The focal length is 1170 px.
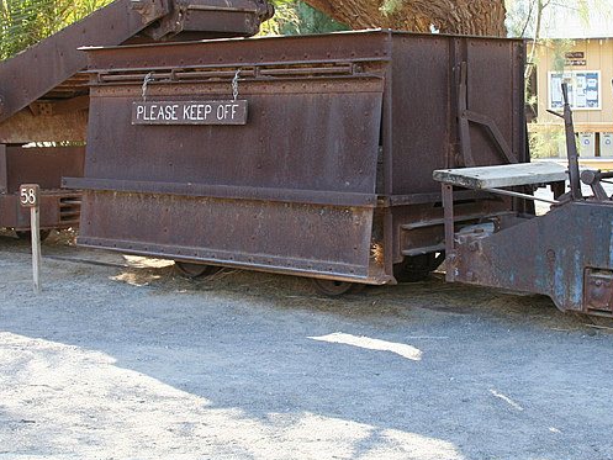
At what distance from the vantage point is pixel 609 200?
22.6 ft

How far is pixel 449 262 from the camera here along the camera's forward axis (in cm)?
748

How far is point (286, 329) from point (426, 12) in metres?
4.48

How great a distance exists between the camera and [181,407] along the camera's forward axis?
5.53m

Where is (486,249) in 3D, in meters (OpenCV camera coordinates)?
(1.12, 0.12, 7.26)

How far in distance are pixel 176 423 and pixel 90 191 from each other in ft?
15.1

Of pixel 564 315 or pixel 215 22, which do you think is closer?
pixel 564 315

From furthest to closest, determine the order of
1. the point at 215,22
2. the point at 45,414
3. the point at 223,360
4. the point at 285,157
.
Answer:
the point at 215,22, the point at 285,157, the point at 223,360, the point at 45,414

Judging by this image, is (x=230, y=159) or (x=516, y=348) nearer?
(x=516, y=348)

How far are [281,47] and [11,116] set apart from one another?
3942mm

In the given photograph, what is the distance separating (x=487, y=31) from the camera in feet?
35.6

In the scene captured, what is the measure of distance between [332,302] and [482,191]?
1.35 metres

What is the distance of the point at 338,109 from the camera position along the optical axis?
769 cm

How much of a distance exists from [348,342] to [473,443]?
7.22ft

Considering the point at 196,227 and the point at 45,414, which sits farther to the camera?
the point at 196,227

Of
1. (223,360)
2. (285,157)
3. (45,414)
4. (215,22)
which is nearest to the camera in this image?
(45,414)

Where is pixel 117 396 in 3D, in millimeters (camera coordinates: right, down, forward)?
(-918, 810, 5780)

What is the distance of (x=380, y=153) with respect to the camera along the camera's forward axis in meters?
7.53

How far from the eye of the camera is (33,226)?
29.5 feet

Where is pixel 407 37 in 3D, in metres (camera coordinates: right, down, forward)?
(0.66, -1.25, 7.57)

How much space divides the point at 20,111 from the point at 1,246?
1.66m

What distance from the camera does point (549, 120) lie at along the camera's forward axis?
22.5 meters

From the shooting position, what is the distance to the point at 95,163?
9464mm
